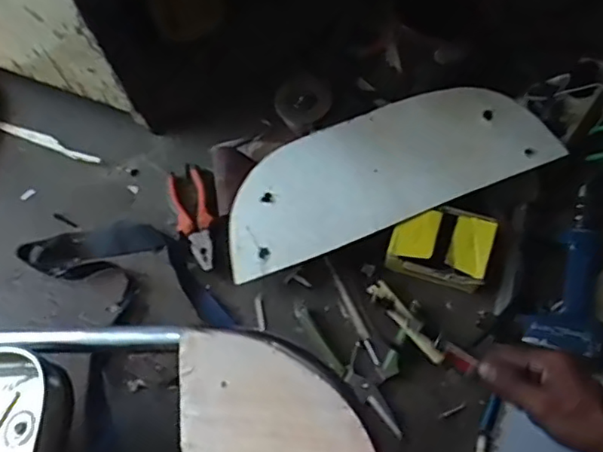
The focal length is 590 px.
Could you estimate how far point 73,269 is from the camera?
761 mm

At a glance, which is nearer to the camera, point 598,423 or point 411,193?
point 598,423

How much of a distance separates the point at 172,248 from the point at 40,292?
173 millimetres

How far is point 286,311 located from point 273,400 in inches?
11.45

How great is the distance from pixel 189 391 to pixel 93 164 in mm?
488

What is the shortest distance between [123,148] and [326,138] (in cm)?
30.3

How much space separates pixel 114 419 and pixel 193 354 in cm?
27.0

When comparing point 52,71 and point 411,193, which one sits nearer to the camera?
point 411,193

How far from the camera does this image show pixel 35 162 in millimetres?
854

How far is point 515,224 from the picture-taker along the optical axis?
74.5 cm

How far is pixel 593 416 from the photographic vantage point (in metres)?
0.469

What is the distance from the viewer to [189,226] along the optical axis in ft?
2.524

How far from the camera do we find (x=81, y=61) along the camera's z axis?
2.499 ft

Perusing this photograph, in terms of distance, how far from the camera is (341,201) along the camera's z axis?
729 millimetres

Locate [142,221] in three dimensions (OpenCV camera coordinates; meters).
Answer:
(-0.211, -0.005, 0.797)

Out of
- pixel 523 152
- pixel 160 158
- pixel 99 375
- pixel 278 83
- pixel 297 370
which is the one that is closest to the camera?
pixel 297 370

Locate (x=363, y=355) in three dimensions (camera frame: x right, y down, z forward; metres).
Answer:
(0.074, 0.153, 0.699)

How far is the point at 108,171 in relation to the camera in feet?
2.767

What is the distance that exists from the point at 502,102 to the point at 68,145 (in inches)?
24.02

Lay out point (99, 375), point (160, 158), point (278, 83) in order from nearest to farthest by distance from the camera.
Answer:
point (99, 375) < point (160, 158) < point (278, 83)

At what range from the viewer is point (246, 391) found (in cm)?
44.6

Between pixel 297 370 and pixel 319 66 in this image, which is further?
pixel 319 66

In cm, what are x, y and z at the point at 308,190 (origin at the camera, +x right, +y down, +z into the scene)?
(0.9, -4.4, 73.8)
